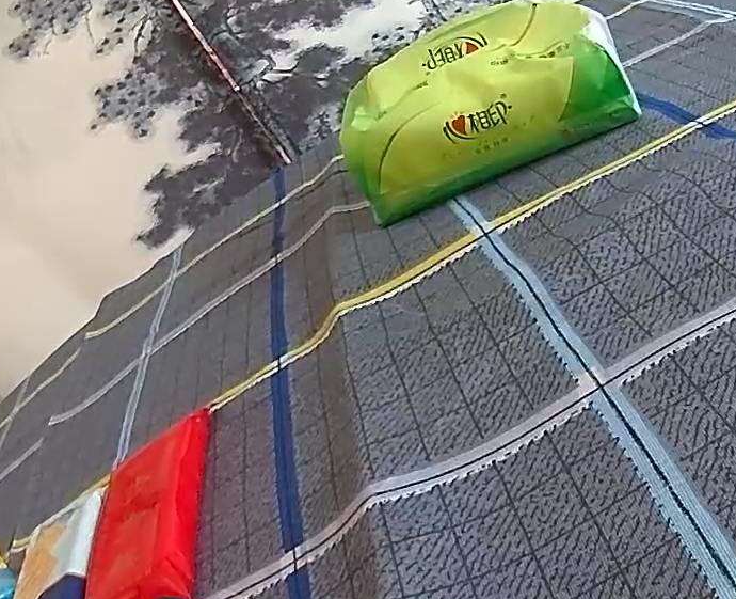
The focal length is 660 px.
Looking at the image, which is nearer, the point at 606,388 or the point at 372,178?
the point at 606,388

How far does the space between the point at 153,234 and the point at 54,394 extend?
0.26m

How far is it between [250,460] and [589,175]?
6.86 inches

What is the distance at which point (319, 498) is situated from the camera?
196 millimetres

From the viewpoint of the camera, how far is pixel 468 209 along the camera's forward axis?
285mm

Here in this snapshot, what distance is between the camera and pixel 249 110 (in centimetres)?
64.8

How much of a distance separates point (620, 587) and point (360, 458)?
95 mm

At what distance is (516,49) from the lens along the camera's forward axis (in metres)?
0.28

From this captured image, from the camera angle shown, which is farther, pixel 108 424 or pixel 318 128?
pixel 318 128

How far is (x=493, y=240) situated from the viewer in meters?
0.26

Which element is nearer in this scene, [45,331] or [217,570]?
[217,570]

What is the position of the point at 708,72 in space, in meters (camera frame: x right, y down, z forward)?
(0.159, -0.118, 0.277)

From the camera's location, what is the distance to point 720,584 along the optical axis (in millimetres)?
106

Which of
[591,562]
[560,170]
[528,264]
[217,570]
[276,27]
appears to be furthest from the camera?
[276,27]

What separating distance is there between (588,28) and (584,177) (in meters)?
0.07

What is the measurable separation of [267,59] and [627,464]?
0.59 meters

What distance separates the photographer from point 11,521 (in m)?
0.35

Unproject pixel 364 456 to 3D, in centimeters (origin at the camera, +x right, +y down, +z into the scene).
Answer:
(-0.2, 4.7, 19.6)

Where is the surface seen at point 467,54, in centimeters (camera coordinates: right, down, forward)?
(4.3, -11.8, 29.7)

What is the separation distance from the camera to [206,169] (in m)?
0.67

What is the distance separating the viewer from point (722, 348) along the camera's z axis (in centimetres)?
15.0

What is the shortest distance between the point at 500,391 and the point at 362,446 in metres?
0.05

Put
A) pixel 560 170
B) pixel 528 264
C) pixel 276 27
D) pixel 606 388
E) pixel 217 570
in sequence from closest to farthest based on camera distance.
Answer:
1. pixel 606 388
2. pixel 217 570
3. pixel 528 264
4. pixel 560 170
5. pixel 276 27
